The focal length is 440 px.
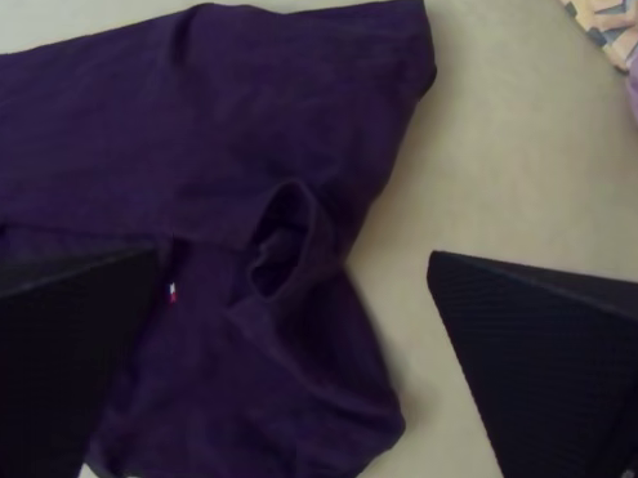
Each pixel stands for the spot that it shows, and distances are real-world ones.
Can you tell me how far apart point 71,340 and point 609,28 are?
0.330 meters

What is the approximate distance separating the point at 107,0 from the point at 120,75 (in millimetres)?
118

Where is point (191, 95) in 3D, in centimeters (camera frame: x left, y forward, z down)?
(8.6, 27.6, -9.4)

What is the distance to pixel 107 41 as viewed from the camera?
1.033ft

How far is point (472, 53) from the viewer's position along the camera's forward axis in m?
0.272

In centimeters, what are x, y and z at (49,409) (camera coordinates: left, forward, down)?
(4.6, 6.4, 3.3)

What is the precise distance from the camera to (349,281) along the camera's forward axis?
26.5cm

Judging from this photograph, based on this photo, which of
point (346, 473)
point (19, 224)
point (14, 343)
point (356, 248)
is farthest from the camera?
point (19, 224)

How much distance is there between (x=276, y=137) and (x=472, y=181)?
0.123m

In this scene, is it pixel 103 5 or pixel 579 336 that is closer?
pixel 579 336

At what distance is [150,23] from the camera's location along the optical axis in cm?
30.8

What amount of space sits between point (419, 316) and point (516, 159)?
4.51 inches

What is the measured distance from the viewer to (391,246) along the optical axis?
266 millimetres

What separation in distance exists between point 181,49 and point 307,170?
13.8cm

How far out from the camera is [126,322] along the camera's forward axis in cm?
9.0

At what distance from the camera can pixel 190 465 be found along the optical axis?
0.244 meters

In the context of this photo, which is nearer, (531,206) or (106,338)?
(106,338)

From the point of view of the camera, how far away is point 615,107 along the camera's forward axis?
24.8cm

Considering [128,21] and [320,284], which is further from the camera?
[128,21]

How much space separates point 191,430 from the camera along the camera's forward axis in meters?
0.250

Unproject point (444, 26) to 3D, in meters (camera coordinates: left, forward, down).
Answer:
(-0.091, 0.279, -0.147)

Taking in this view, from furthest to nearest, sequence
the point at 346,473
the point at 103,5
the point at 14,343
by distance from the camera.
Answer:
the point at 103,5, the point at 346,473, the point at 14,343

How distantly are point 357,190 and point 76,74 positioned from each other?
25.5 cm
